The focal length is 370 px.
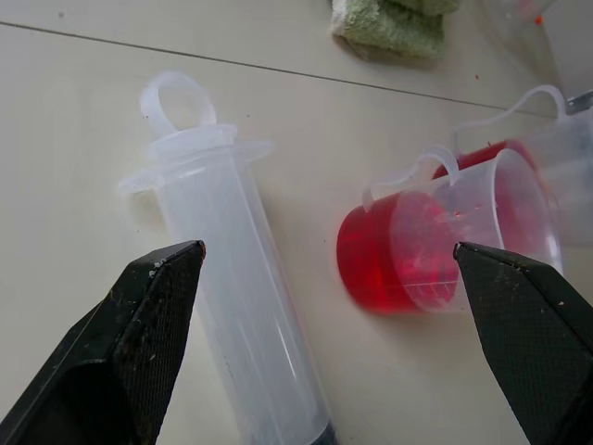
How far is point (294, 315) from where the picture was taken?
0.185m

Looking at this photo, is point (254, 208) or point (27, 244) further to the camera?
point (254, 208)

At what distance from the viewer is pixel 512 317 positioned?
76 mm

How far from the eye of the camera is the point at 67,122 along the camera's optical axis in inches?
5.53

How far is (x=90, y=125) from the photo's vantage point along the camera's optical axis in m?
0.146

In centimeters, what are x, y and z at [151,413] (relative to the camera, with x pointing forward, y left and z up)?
(6.6, 2.6, -3.4)

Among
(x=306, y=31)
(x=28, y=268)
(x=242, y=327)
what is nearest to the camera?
(x=28, y=268)

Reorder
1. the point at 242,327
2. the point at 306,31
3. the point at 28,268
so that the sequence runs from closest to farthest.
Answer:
the point at 28,268, the point at 242,327, the point at 306,31

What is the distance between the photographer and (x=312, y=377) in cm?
18.4

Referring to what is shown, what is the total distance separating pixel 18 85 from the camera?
0.133m

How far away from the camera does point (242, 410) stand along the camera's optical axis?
0.158 metres

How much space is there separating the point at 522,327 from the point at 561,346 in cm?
1.0

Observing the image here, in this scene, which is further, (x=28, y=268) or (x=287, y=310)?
(x=287, y=310)

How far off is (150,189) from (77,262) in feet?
0.133

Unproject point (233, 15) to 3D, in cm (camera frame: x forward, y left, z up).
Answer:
(20.5, 3.6, 11.9)

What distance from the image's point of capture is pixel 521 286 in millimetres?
73

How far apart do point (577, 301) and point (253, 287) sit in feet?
0.428

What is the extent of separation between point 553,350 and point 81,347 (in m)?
0.080

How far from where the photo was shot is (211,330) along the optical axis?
15.7cm

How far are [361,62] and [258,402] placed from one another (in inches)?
9.51

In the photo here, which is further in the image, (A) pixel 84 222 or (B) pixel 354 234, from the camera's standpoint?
(B) pixel 354 234

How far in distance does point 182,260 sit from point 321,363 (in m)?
0.129

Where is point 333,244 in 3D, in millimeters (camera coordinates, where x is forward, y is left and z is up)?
(216, -21, -12)
